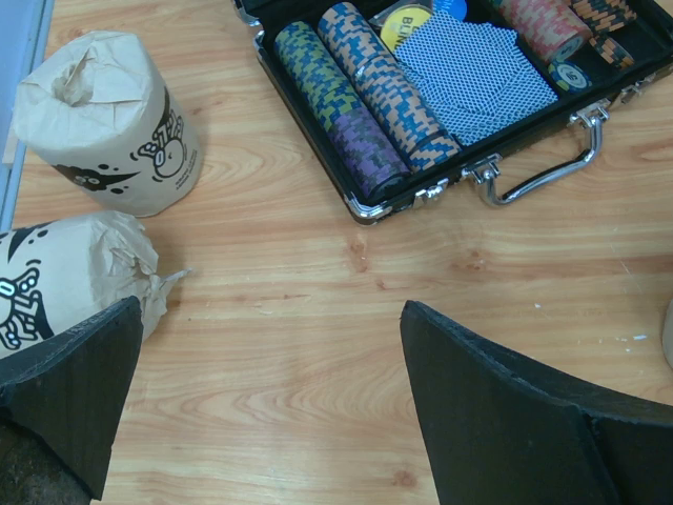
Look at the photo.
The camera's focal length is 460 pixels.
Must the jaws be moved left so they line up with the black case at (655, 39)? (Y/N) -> N.
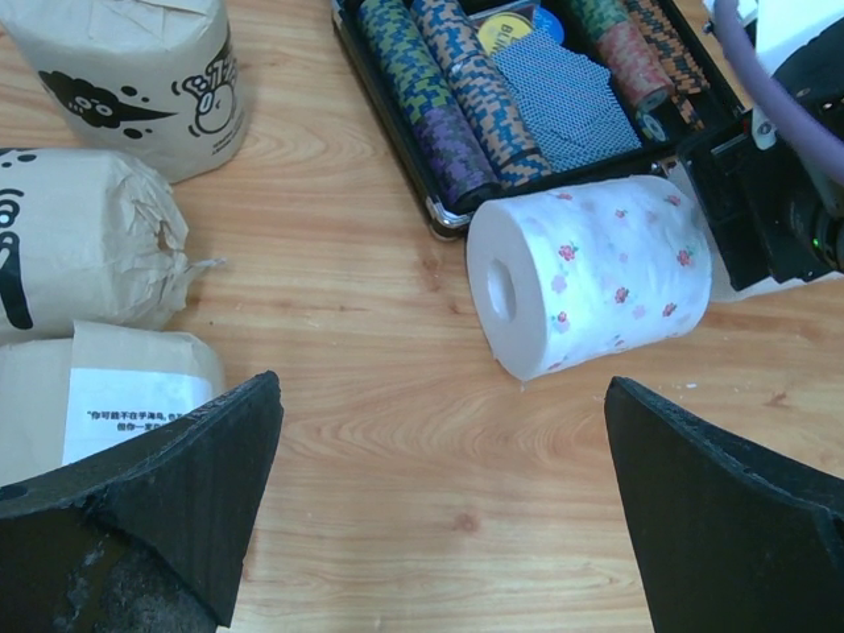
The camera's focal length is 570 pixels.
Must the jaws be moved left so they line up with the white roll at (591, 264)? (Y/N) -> N.
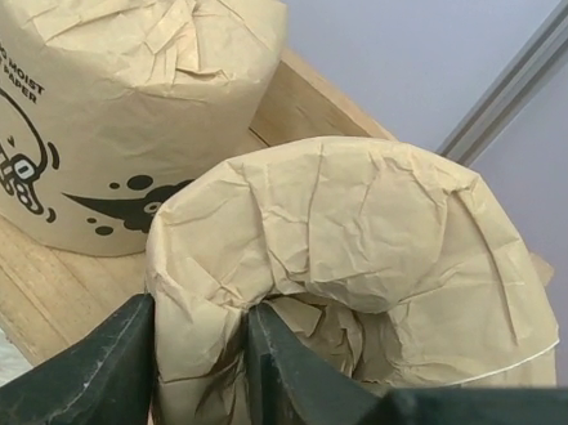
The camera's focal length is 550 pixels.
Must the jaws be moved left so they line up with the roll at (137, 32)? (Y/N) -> Y.
